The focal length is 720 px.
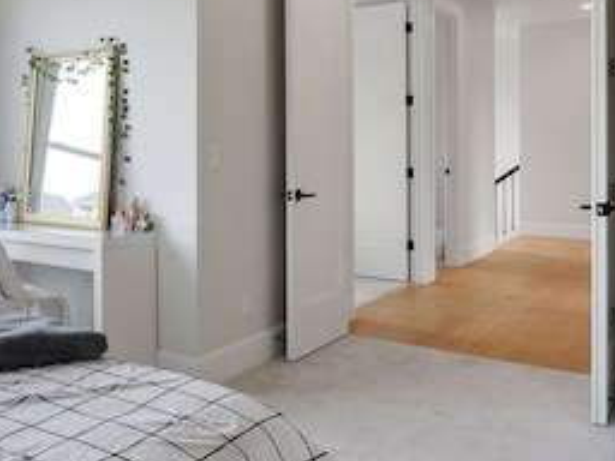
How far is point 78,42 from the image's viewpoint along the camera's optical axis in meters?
3.76

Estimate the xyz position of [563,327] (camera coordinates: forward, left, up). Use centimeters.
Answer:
(533, -159, -59)

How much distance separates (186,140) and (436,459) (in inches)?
68.3

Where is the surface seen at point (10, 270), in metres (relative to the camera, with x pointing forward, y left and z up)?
(3.02, 1.30, -0.18)

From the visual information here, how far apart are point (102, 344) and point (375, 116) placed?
486 cm

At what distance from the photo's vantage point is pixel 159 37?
353cm

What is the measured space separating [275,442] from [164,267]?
6.74 ft

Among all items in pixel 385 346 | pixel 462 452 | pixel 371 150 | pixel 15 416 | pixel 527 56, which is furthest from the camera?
pixel 527 56

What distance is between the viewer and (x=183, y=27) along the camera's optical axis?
347cm

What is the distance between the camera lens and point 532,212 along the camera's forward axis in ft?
32.7

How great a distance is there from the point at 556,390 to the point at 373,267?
9.28 feet

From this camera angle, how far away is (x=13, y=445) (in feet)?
4.66

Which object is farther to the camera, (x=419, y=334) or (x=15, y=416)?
(x=419, y=334)

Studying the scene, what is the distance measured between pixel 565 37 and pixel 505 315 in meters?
5.18

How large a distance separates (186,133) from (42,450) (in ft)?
7.56

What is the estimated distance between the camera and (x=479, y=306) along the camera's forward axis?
5856 mm

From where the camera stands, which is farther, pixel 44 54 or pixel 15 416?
pixel 44 54

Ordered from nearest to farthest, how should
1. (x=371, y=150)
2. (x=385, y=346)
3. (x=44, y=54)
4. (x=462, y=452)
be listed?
1. (x=462, y=452)
2. (x=44, y=54)
3. (x=385, y=346)
4. (x=371, y=150)

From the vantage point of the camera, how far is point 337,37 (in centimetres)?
446

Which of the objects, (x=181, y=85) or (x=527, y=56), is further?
(x=527, y=56)

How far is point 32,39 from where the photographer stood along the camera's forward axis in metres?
3.89

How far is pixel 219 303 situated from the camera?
380 centimetres

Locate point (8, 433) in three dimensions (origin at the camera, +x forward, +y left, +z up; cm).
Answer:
(147, 62, -42)
